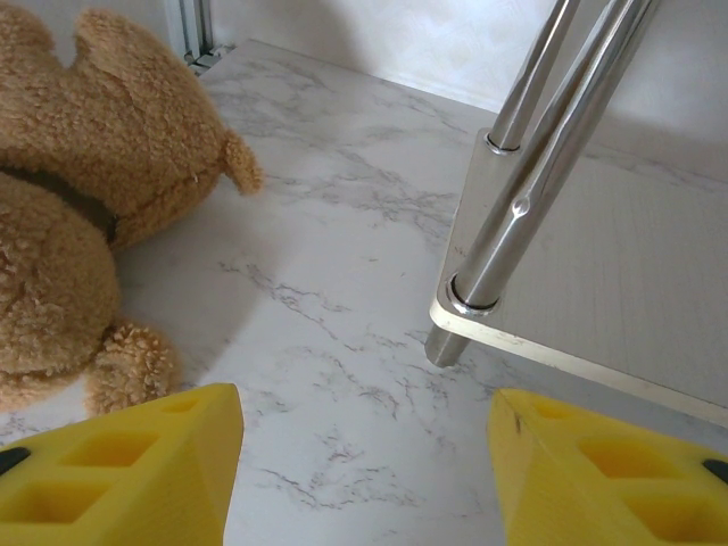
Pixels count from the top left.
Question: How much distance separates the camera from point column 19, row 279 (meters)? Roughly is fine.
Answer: 0.19 m

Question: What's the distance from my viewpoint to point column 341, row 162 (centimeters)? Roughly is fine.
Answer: 41 cm

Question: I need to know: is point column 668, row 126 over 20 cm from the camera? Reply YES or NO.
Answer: YES

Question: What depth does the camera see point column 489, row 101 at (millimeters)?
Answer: 506 mm

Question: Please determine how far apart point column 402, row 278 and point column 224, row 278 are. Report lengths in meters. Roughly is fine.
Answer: 0.13 m

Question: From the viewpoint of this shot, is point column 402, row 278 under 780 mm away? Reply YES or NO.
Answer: YES

